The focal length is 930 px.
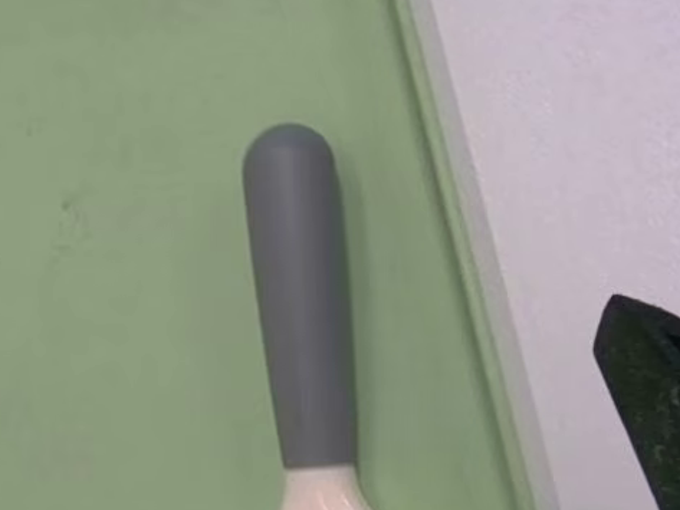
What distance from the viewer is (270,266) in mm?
223

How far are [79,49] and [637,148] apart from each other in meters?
0.161

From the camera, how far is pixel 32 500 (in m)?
0.259

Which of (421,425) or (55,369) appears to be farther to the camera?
(55,369)

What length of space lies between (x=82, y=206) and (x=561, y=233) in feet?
0.443

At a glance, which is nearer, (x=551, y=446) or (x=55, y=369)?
(x=551, y=446)

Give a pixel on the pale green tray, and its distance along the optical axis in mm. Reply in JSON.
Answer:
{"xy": [13, 196], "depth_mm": 282}

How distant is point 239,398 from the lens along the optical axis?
0.242 meters

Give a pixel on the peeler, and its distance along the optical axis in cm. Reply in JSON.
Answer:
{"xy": [324, 443], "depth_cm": 21.6}

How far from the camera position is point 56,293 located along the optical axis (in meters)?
0.269

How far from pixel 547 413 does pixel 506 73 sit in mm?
80

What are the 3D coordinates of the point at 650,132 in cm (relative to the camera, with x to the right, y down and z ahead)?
(6.6, -2.6, 22.1)

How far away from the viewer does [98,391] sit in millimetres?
258

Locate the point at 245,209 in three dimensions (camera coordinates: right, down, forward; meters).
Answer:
(-0.026, -0.012, 0.252)

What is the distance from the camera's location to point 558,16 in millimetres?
233

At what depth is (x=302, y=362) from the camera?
0.217 m

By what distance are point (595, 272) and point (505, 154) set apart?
0.035 m

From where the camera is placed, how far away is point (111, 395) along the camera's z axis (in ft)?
0.840

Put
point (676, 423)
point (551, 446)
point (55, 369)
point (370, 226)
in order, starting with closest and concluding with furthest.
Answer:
1. point (676, 423)
2. point (551, 446)
3. point (370, 226)
4. point (55, 369)
